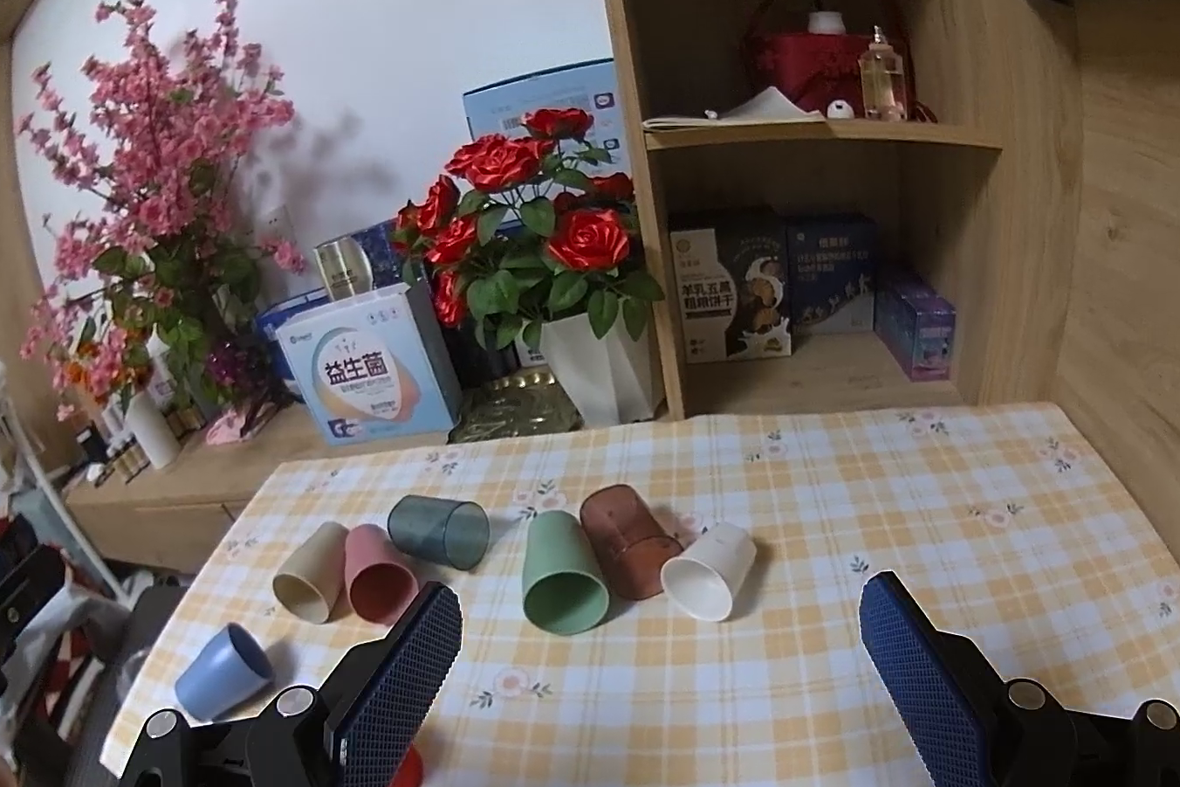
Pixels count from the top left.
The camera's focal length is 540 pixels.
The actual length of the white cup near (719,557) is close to 8.4 cm.
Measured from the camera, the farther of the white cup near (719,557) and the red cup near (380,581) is the red cup.
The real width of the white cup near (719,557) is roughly 5.7 cm.
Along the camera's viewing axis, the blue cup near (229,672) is 36.1 cm out.
